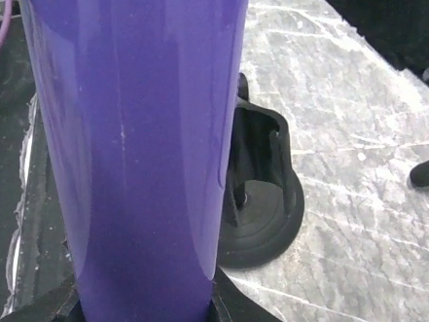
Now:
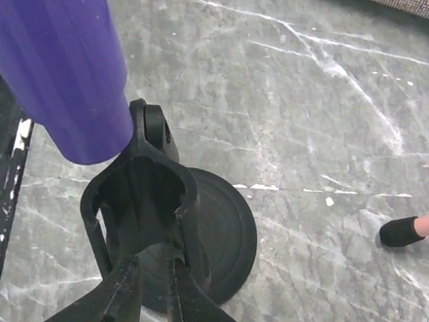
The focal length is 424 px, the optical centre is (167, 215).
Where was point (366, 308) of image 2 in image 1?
[407, 242]
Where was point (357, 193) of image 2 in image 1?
[385, 146]
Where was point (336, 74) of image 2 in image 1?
[351, 48]
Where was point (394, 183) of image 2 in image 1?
[416, 133]
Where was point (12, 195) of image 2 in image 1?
hidden
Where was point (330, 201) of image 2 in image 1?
[362, 156]
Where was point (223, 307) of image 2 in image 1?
[281, 257]
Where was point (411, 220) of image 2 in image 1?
out of view
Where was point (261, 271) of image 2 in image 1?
[310, 222]
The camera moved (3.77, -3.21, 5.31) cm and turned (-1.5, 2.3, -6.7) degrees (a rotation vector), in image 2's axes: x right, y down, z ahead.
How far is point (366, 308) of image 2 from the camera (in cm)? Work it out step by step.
Match in image 1: (407, 242)
Lens distortion: small
Without the rotation = (407, 242) rotated by (1.5, -2.3, 6.7) degrees = (381, 257)
Shift in y = 257 - 308 = -51 px
Pixels from centre = 257 - 215 = 42 px
Depth = (focal length * move down - pixels from centre * move ahead) / shift = (424 * (-3.21) - 42 * 5.31) / (-51) = (-1361.04 - 223.02) / (-51) = -1584.06 / (-51) = 31.1 cm
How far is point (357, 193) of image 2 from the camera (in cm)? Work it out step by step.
Match in image 1: (385, 146)
Lens distortion: small
Without the rotation = (385, 146) rotated by (1.5, -2.3, 6.7) degrees = (372, 161)
Shift in y = 161 - 193 = -32 px
Pixels from centre = 161 - 215 = -54 px
Depth = (focal length * move down - pixels from centre * move ahead) / shift = (424 * (-3.21) - (-54) * 5.31) / (-32) = (-1361.04 - (-286.74)) / (-32) = -1074.3 / (-32) = 33.6 cm
